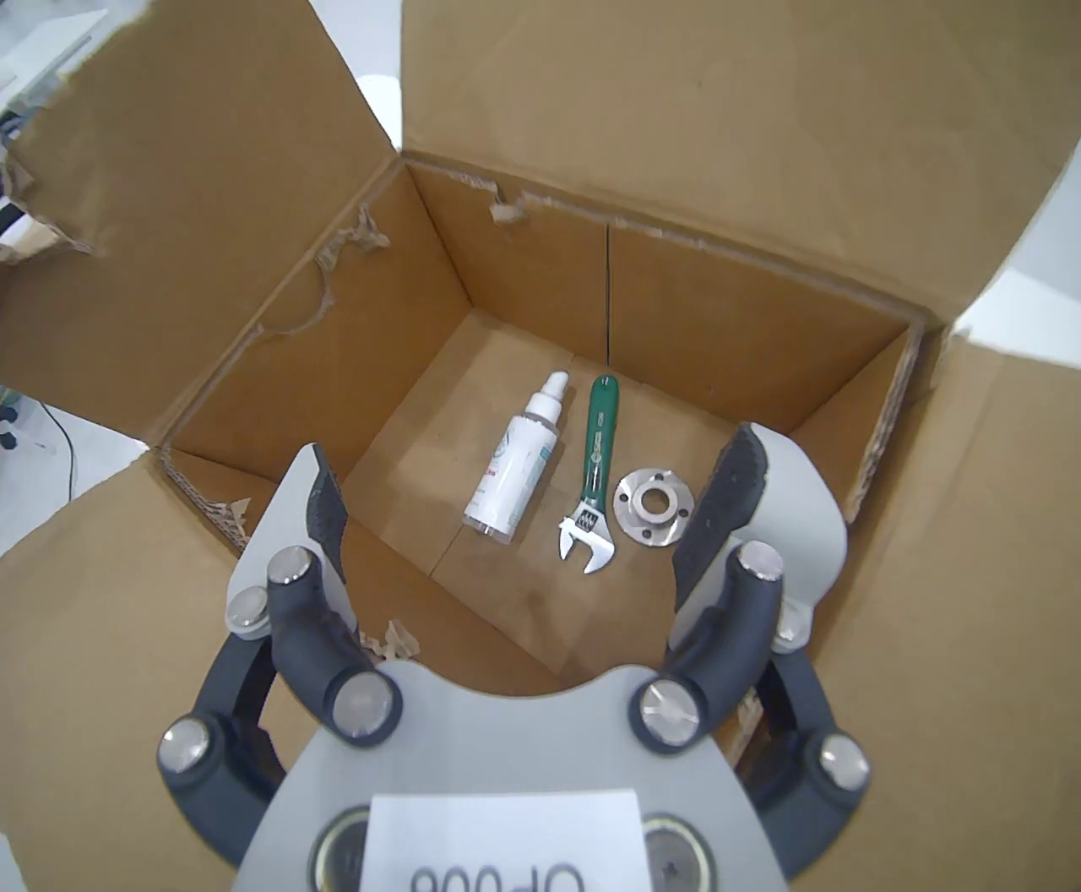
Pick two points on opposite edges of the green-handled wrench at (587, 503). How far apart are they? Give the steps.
Actual size ≈ 13.9 cm
Edges: (586, 573), (590, 392)
Size in pixels = sqrt((590 - 586)^2 + (573 - 392)^2) = 181 px
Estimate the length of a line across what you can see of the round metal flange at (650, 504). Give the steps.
Actual size ≈ 5.7 cm
Edges: (638, 542), (663, 468)
Size in pixels = sqrt((663 - 638)^2 + (542 - 468)^2) = 78 px
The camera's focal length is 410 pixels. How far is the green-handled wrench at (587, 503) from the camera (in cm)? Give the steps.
Depth = focal length * actual size / size in pixels = 410 * 13.9 / 181 = 31.5 cm
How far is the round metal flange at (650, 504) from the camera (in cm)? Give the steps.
Depth = focal length * actual size / size in pixels = 410 * 5.7 / 78 = 30.0 cm
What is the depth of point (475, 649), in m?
0.237
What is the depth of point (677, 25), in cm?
14.8
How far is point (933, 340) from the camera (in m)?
0.146
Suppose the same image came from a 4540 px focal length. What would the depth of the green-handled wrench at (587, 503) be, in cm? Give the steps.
Depth = focal length * actual size / size in pixels = 4540 * 13.9 / 181 = 348.7 cm
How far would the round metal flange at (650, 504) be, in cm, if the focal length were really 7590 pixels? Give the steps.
Depth = focal length * actual size / size in pixels = 7590 * 5.7 / 78 = 554.7 cm
